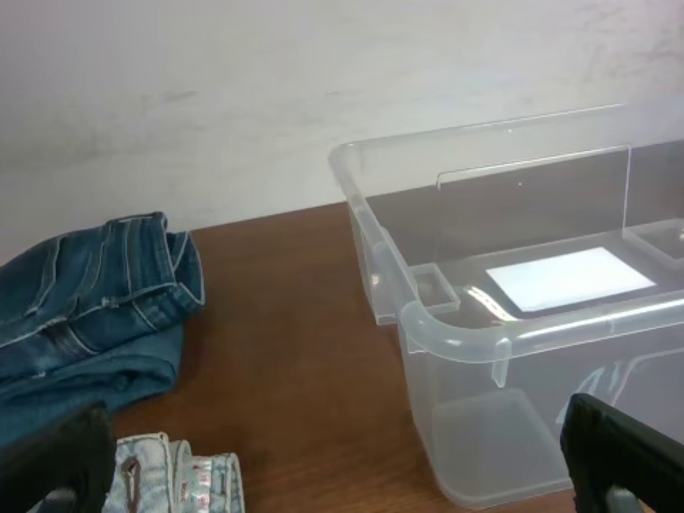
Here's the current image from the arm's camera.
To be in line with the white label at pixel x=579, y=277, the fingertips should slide nine inches to the right.
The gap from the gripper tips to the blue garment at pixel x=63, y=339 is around twelve inches.
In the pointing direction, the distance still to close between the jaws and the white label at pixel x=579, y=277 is twelve inches.
